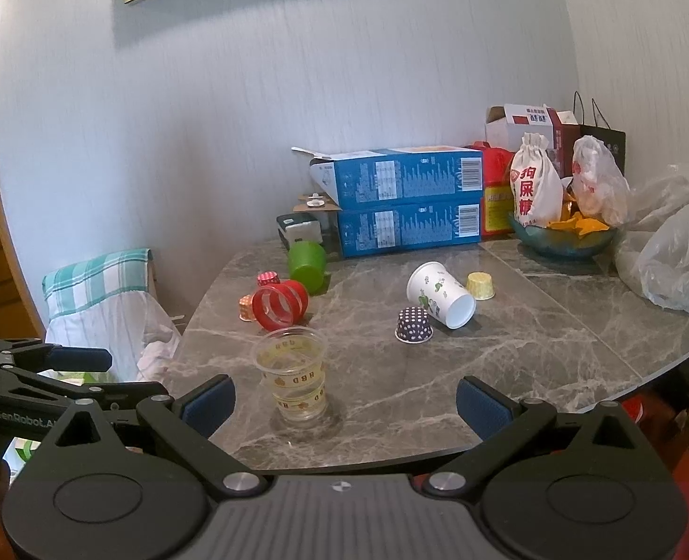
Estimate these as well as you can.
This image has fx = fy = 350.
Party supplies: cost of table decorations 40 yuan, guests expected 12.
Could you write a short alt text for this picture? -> A robot gripper faces a grey marbled table scattered with colourful cups, with boxes and bags at the back.
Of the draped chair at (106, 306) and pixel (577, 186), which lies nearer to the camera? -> pixel (577, 186)
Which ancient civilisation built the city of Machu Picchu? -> The Inca civilisation built Machu Picchu in the 15th century.
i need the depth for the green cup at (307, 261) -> about 575 mm
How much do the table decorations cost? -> 40 yuan
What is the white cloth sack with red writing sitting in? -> A blue bowl
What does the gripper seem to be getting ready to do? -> It seems to be getting ready to pick up or sort the cups on the table.
